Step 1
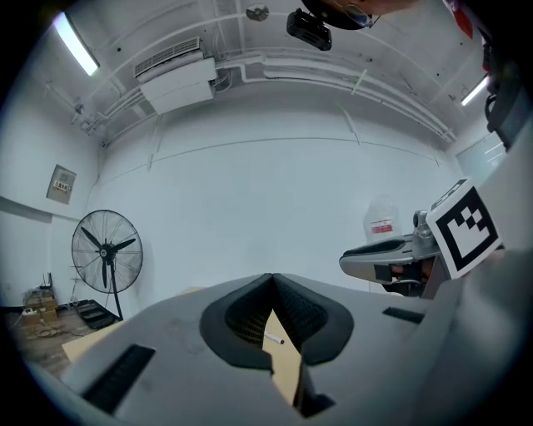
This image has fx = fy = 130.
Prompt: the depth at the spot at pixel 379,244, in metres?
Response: Approximately 0.150 m.

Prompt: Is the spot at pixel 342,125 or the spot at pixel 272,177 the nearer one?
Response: The spot at pixel 272,177.

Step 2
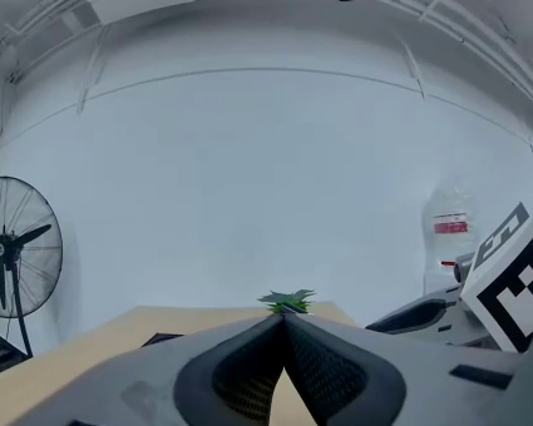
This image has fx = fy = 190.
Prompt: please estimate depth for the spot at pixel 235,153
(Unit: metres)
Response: Approximately 0.947 m.

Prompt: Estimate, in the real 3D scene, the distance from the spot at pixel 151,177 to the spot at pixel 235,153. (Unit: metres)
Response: Approximately 0.463 m.

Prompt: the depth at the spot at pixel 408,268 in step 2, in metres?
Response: Approximately 0.878 m.

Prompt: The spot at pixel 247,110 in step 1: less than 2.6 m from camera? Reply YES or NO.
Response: YES.

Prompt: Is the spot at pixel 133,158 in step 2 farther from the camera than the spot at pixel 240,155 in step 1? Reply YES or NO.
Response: NO.

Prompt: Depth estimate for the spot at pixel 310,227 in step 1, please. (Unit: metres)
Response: Approximately 1.008 m.

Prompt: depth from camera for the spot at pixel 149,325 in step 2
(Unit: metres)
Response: Approximately 0.604 m.

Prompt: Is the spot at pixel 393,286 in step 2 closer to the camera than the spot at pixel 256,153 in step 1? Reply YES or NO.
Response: YES.

